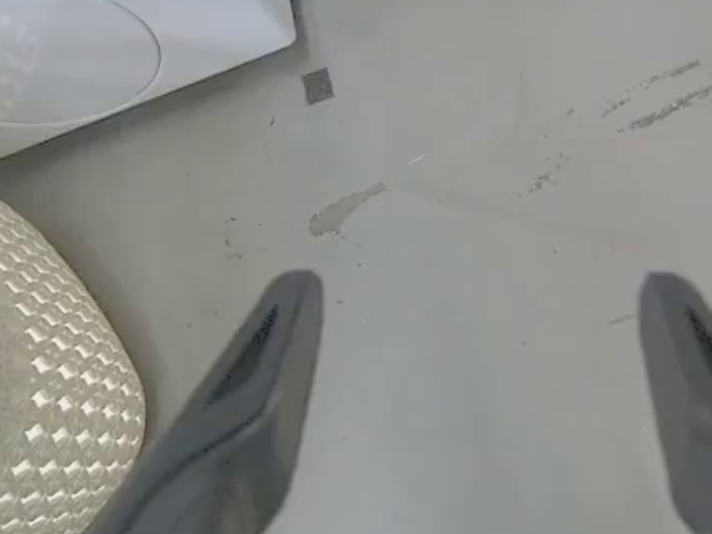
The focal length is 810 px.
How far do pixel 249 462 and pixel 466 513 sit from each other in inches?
13.00

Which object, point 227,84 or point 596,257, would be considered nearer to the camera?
point 596,257

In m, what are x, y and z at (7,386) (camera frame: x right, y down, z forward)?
(-0.140, 0.048, 0.339)

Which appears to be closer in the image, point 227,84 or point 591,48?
point 591,48

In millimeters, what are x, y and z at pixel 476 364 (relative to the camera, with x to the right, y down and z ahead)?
(63, 51, 427)

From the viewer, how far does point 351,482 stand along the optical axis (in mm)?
428

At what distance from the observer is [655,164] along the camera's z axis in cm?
43.0

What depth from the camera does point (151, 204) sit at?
520 millimetres

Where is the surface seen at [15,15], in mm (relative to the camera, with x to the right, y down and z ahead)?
(-166, -123, 422)

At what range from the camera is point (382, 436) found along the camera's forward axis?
431 millimetres

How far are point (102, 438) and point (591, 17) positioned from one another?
1.168 feet

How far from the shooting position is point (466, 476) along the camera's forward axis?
16.13 inches

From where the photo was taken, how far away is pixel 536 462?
40.0cm

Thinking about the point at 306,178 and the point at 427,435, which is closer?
the point at 427,435

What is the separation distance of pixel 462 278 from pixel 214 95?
0.664 feet

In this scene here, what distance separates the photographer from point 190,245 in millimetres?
502

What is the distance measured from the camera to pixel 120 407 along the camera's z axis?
43.6 centimetres

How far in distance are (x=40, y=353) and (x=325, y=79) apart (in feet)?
0.78

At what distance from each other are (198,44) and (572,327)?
0.848ft

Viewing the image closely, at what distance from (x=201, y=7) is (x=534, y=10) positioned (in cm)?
18.9

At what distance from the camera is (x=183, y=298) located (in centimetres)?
49.4
